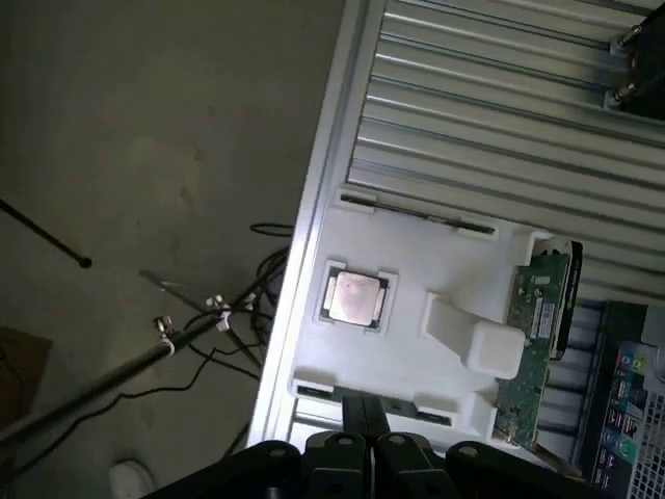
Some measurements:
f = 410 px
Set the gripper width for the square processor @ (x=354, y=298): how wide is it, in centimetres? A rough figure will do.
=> Approx. 5 centimetres
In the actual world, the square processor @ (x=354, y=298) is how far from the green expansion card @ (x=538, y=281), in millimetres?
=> Approx. 149 millimetres
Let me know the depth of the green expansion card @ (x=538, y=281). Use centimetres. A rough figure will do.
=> Approx. 32 centimetres
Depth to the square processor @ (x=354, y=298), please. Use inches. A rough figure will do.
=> Approx. 14 inches
